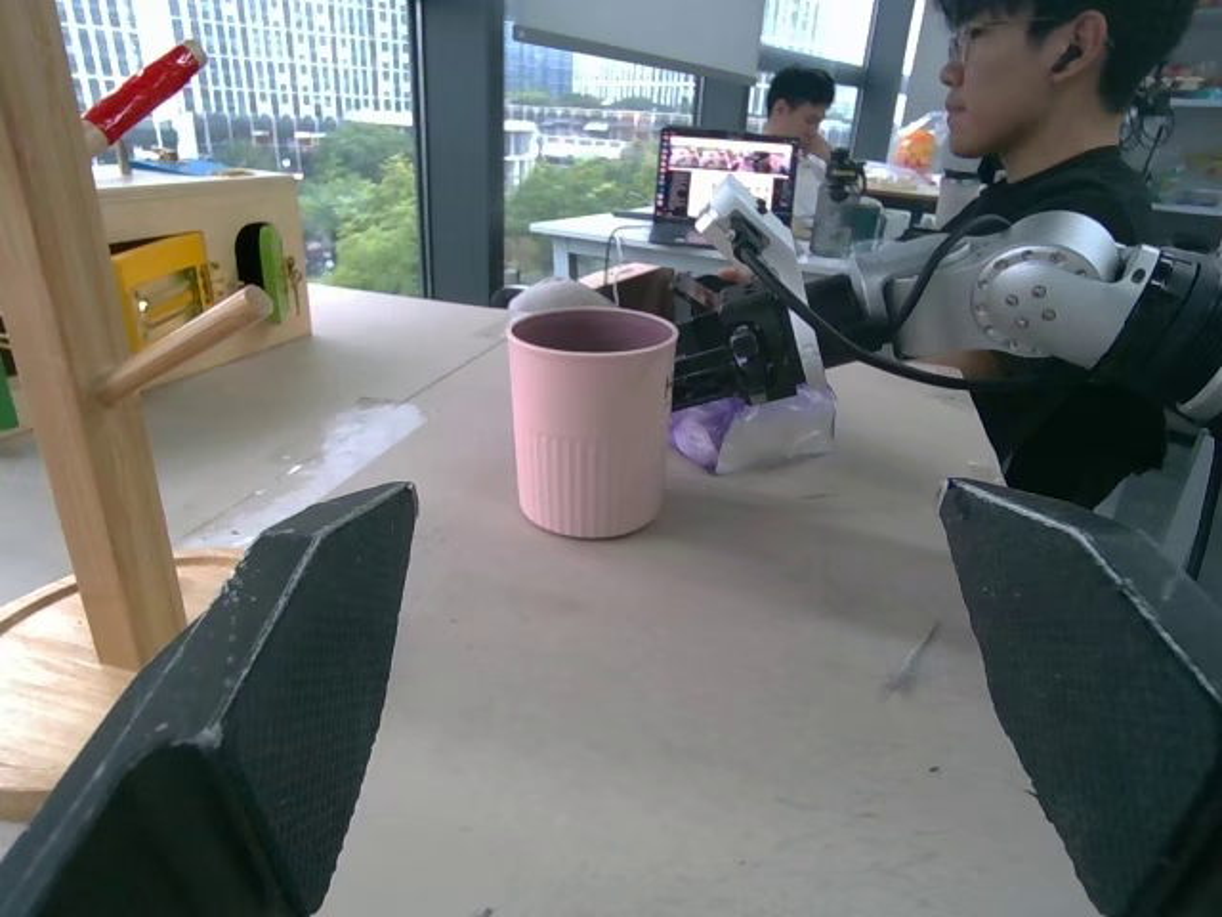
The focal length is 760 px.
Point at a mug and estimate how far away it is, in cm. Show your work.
Position in the image: (590, 423)
Edge pixels: (511, 404), (669, 418)
Size in the image = √((669 - 511)² + (418 - 404)²) = 159 px
True size ≈ 7.3 cm
Distance from the camera = focal length · true size / size in the image = 760 · 7.3 / 159 = 34.9 cm
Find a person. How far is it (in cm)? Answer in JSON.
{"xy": [1043, 176], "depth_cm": 81.3}
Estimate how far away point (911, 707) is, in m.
0.264
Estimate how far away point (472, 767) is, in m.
0.229
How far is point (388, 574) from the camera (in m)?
0.088
